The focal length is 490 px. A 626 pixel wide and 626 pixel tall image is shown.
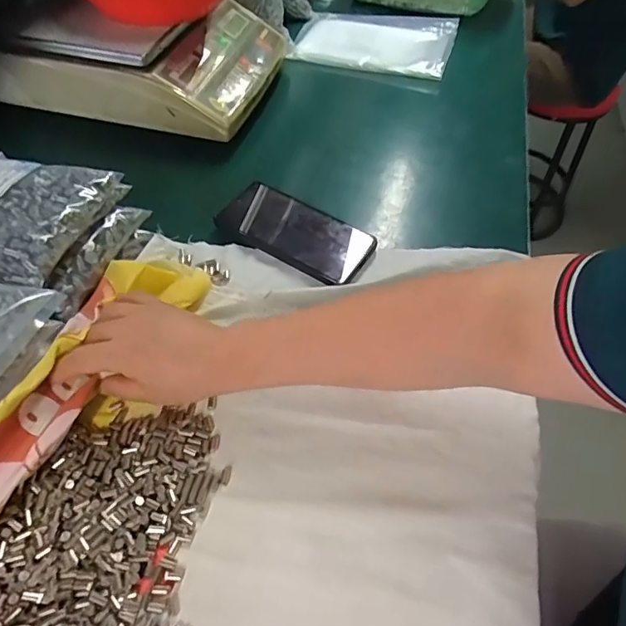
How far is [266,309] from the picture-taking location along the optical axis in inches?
17.72

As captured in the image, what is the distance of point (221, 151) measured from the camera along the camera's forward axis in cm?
60.7

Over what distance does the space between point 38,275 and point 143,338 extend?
0.320ft

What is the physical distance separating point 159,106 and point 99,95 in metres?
0.082

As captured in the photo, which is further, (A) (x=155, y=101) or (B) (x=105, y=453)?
(A) (x=155, y=101)

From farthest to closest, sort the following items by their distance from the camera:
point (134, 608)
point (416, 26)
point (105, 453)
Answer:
1. point (416, 26)
2. point (105, 453)
3. point (134, 608)

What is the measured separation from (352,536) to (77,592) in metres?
0.177

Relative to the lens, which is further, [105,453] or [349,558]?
[105,453]

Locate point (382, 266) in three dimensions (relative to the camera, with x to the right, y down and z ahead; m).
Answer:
(0.070, -0.046, 0.489)

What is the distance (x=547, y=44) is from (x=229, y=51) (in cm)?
90.3

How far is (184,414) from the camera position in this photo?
0.391m

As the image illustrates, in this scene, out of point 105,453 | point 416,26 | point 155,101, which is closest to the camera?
point 105,453

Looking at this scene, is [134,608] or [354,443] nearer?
[134,608]

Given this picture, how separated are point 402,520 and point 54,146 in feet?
2.070

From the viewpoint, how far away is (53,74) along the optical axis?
23.28 inches

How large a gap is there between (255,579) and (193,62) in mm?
572

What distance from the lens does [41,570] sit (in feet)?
1.036

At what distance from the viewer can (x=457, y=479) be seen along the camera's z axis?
36.5 cm

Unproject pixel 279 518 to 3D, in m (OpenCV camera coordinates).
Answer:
(-0.023, 0.143, 0.345)

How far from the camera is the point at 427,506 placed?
352 mm

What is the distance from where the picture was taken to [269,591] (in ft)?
1.039

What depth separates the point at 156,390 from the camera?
363 millimetres

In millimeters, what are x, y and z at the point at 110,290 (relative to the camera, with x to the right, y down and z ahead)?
(-175, -20, 425)
